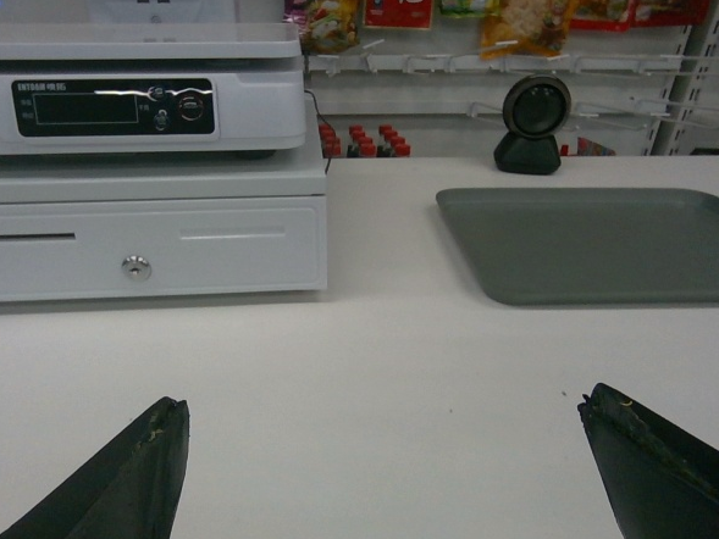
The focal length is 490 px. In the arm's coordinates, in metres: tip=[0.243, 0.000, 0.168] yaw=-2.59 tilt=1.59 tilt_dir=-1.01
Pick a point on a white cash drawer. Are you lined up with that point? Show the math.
White cash drawer: at (134, 245)
Going straight down, the gripper lands: below the image
Error right in the image: about -0.161 m
Error up in the image: about 0.269 m
Image right, in the arm's axes = (cos(yaw), sin(yaw)) = (cos(-2.59), sin(-2.59)) = (-0.852, -0.524)
Image up, in the arm's axes = (-sin(yaw), cos(yaw)) = (0.524, -0.852)
Move = error right * image right + error up * image up = -0.161 * (-0.852, -0.524) + 0.269 * (0.524, -0.852) = (0.278, -0.145) m
Target = tip + move = (0.243, 0.000) + (0.278, -0.145) = (0.521, -0.145) m
Distance to move = sqrt(0.278^2 + (-0.145)^2) = 0.314 m
Lined up (within 0.02 m)? 0.314 >= 0.02, so no
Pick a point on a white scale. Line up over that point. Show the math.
White scale: at (122, 98)
Going straight down, the gripper lands: below the image
Error right in the image: about -0.150 m
Error up in the image: about 0.275 m
Image right, in the arm's axes = (cos(yaw), sin(yaw)) = (cos(-2.59), sin(-2.59)) = (-0.852, -0.524)
Image up, in the arm's axes = (-sin(yaw), cos(yaw)) = (0.524, -0.852)
Move = error right * image right + error up * image up = -0.150 * (-0.852, -0.524) + 0.275 * (0.524, -0.852) = (0.272, -0.156) m
Target = tip + move = (0.243, 0.000) + (0.272, -0.156) = (0.515, -0.156) m
Distance to move = sqrt(0.272^2 + (-0.156)^2) = 0.314 m
Lined up before the move (within 0.02 m)? 0.314 >= 0.02, so no
